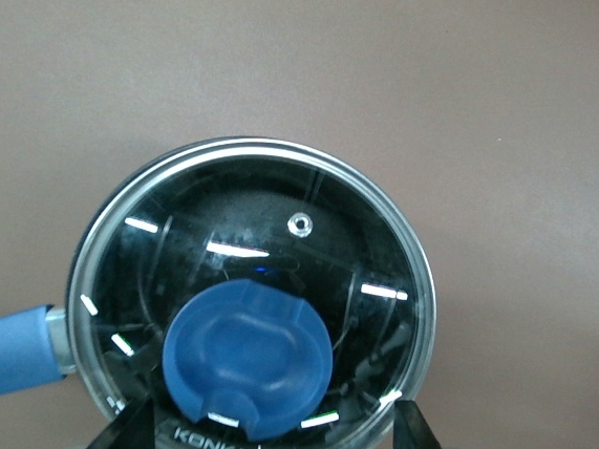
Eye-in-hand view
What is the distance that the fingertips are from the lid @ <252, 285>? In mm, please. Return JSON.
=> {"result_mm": 53}
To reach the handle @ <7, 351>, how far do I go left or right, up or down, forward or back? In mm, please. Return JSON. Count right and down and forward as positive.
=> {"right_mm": -130, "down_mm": -13, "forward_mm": 29}
